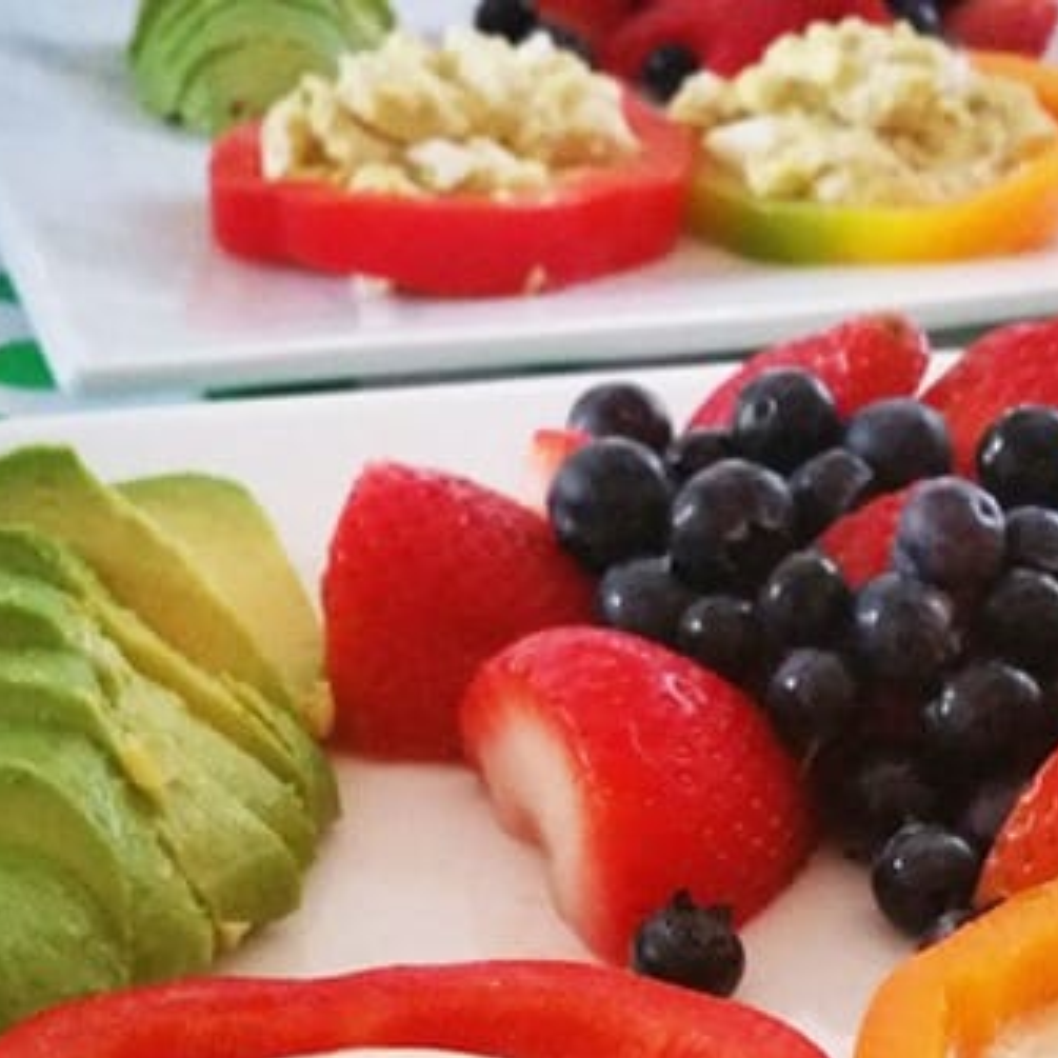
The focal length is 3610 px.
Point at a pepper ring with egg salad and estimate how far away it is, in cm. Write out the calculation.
Location: (456, 168)
Edges: (210, 175), (690, 168)
Apparent size = sqrt((690 - 210)^2 + (175 - 168)^2) = 480 px
True size ≈ 7.6 cm
Distance from the camera = focal length * true size / apparent size = 3610 * 7.6 / 480 = 57.2 cm
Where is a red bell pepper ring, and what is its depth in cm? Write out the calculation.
Location: (462, 219)
Edges: (216, 225), (683, 206)
Apparent size = sqrt((683 - 216)^2 + (225 - 206)^2) = 467 px
True size ≈ 7.2 cm
Distance from the camera = focal length * true size / apparent size = 3610 * 7.2 / 467 = 55.7 cm
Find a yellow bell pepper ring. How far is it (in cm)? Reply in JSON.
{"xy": [945, 222], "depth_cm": 56.5}
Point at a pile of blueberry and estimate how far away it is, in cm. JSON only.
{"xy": [939, 607], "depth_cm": 41.8}
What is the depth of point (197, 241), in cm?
56.7
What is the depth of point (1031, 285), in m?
0.549
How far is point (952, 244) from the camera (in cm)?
56.8
